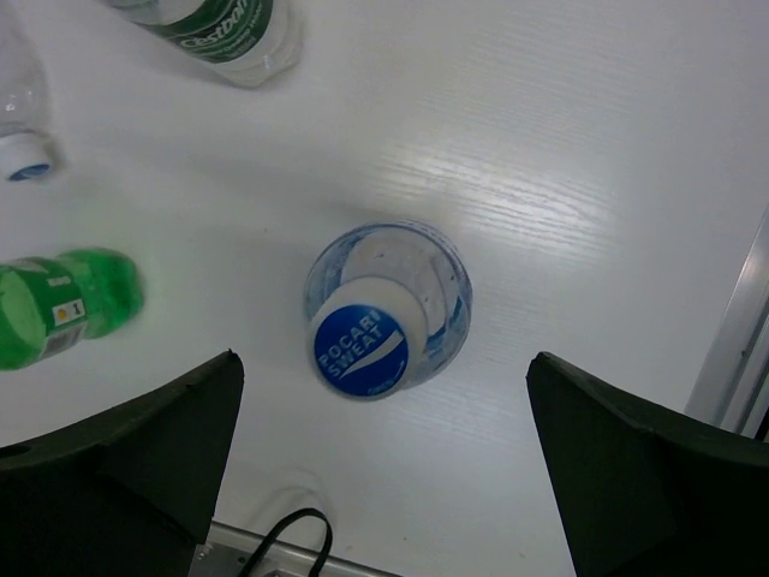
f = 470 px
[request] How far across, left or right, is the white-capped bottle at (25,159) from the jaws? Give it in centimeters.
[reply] Left by 23.1 centimeters
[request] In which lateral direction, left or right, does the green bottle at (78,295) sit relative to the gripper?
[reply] Left
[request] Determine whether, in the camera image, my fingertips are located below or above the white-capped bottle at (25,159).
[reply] Below
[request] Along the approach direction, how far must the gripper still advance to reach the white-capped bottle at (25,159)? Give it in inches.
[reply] 7.2 inches
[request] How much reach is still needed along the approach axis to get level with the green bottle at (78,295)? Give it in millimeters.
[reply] 101 millimeters
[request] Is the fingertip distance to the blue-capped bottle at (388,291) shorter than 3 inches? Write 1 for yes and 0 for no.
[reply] 1
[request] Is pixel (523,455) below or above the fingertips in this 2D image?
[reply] Below
